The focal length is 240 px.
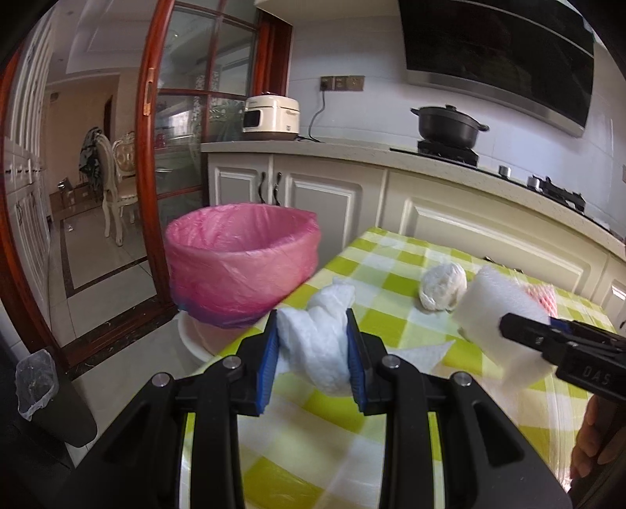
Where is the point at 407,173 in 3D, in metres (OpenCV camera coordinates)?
(0.238, -0.211, 0.547)

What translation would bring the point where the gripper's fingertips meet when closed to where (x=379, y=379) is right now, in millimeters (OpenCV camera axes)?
(23, 6, -59)

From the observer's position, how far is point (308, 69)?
1070 millimetres

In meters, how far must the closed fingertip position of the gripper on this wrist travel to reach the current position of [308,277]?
0.243

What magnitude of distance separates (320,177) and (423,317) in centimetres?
51.4

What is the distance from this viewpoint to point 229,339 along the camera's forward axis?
0.339m

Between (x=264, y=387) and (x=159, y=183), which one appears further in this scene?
(x=159, y=183)

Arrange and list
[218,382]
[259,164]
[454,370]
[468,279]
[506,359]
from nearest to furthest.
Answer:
[218,382]
[506,359]
[454,370]
[468,279]
[259,164]

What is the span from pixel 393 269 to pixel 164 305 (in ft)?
3.859

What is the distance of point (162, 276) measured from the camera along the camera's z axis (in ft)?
3.367

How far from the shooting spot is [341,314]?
0.114 metres

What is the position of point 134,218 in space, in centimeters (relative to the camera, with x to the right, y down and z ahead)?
(-201.2, -44.7, 217.3)

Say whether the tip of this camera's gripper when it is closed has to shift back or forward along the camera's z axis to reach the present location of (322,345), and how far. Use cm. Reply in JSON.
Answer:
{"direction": "back", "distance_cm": 3.0}

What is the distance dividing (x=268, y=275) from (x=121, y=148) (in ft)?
10.697

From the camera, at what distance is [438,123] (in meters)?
0.608

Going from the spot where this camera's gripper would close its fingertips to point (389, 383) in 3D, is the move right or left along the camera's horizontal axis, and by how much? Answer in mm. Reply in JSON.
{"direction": "right", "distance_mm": 26}

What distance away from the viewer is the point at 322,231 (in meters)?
0.747

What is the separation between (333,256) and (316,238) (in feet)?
1.394

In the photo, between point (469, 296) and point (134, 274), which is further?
point (134, 274)

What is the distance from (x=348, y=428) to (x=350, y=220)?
585mm

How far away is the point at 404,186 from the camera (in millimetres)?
566

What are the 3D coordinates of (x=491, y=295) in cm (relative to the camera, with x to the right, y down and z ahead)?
(13.4, 2.8, 14.2)

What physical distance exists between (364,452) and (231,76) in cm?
148.4

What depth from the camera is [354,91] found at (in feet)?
3.306

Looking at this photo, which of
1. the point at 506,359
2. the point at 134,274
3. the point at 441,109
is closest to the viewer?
the point at 506,359

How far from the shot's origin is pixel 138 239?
1.820m

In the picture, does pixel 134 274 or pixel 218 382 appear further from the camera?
pixel 134 274
